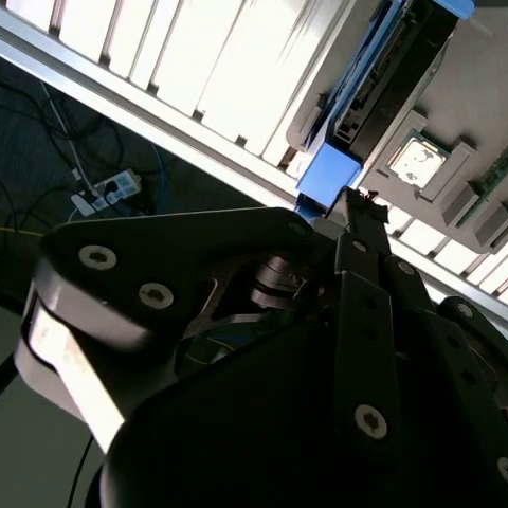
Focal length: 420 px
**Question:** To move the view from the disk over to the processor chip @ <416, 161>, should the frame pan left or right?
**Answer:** right

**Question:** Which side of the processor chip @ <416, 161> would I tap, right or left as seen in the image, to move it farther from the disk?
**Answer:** left

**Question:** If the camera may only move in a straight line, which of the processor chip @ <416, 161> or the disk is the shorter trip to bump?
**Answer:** the disk

